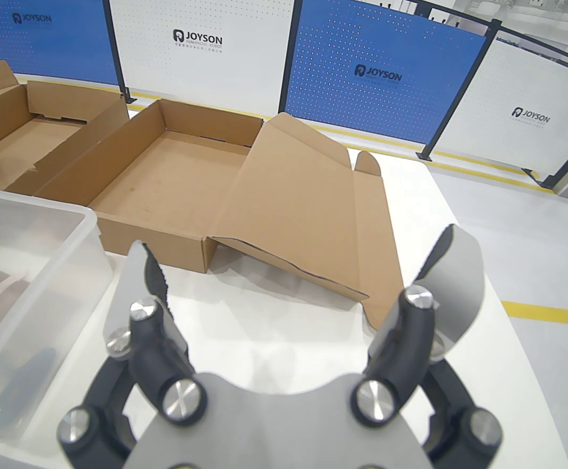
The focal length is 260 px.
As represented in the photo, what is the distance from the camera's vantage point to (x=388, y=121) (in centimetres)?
228.2

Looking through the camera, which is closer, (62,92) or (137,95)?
(62,92)

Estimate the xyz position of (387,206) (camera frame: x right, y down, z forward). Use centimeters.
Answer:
(19.1, -5.1, 46.4)

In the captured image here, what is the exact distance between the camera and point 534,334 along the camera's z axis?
4.042ft

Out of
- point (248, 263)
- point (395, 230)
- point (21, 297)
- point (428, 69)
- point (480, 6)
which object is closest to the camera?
point (21, 297)

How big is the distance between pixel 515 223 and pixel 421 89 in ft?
4.308

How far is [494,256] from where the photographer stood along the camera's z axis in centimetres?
158.7

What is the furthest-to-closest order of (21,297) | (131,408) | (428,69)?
(428,69), (131,408), (21,297)

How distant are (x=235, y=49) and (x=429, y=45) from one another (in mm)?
1515

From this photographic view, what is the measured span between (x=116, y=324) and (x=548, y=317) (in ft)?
6.587

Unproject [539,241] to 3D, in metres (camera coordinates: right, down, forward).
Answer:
(1.890, 0.053, 1.771)

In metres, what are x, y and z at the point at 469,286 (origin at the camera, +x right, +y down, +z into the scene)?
(0.062, 0.017, 0.083)

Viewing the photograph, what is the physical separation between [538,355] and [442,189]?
1.315 m

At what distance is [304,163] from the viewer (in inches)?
17.54

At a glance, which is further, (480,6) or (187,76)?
(480,6)

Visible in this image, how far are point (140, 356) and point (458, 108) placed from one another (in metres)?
2.810

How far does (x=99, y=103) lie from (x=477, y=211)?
7.704 ft

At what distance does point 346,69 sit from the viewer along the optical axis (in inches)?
79.07

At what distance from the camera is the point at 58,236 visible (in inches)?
10.71

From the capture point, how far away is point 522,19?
7.578 feet

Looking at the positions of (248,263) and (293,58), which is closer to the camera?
(248,263)

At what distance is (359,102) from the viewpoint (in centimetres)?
218.8

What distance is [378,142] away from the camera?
2417 mm
